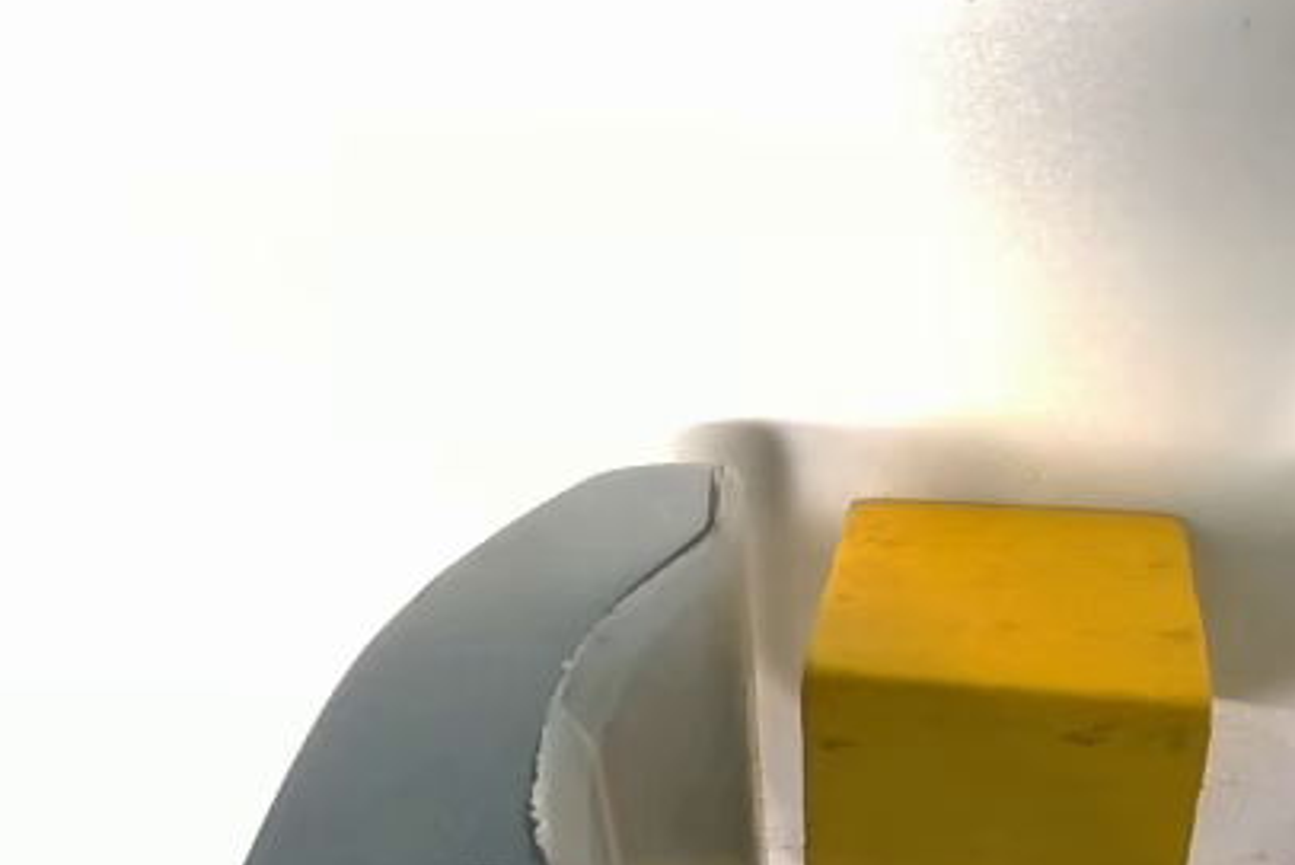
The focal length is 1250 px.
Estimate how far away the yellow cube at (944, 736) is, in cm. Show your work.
True span ≈ 3.8 cm
Edges: (805, 728), (1203, 752)
Span in the image = √((1203 − 805)² + (752 − 728)²) = 399 px
Distance from the camera = focal length × true span / span in the image = 1250 × 3.8 / 399 = 11.9 cm
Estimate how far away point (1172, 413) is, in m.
0.146
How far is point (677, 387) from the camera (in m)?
0.158
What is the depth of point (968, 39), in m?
0.131
